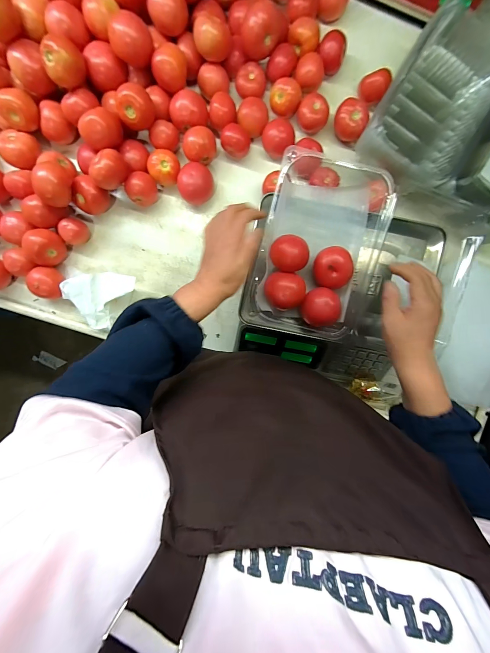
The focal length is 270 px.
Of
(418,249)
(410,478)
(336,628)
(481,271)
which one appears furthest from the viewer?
(481,271)

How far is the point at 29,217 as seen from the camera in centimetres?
54.8

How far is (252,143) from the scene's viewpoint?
59.8cm

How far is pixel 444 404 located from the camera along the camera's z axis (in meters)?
0.350

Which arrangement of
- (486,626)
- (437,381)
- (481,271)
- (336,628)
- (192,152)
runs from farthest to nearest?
(481,271)
(192,152)
(437,381)
(486,626)
(336,628)

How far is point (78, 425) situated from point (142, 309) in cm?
14.8

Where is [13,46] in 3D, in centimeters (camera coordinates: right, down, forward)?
(-41.9, -50.6, 48.6)

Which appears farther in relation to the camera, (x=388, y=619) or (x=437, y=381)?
(x=437, y=381)

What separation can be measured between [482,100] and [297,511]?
0.773 meters

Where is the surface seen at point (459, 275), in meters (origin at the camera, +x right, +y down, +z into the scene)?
(0.367, -0.088, 0.461)

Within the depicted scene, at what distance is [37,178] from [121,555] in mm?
611

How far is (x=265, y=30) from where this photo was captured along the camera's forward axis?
503mm

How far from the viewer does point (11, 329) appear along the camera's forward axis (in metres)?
1.414

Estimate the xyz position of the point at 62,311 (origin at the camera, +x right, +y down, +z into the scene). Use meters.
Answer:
(-0.423, -0.035, 0.624)

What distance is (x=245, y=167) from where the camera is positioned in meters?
0.587

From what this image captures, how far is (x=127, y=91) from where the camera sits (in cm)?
49.1

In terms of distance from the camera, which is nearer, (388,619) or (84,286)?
(388,619)

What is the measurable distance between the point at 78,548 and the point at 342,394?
0.310 metres

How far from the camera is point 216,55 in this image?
524 millimetres

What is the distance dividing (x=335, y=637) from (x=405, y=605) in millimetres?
61

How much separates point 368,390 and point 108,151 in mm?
705

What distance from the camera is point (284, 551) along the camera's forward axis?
0.171 m

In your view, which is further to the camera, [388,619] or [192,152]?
[192,152]
